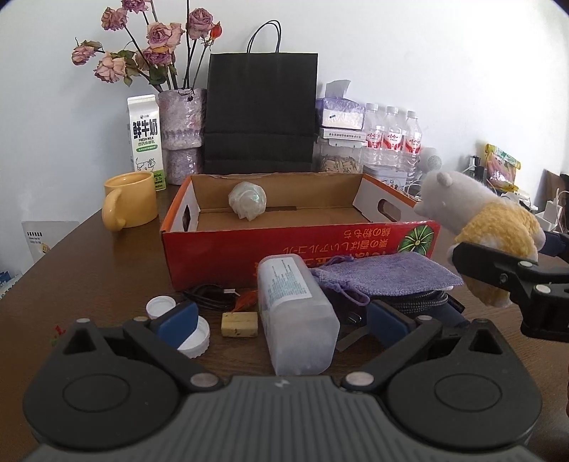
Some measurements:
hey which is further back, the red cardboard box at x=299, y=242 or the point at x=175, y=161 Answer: The point at x=175, y=161, I'd say.
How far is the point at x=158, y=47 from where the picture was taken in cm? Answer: About 38.7 centimeters.
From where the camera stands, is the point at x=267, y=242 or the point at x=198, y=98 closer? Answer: The point at x=267, y=242, it seems.
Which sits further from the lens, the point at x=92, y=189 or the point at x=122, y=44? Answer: The point at x=92, y=189 is deeper.
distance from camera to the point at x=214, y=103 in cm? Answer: Approximately 53.8 centimeters.
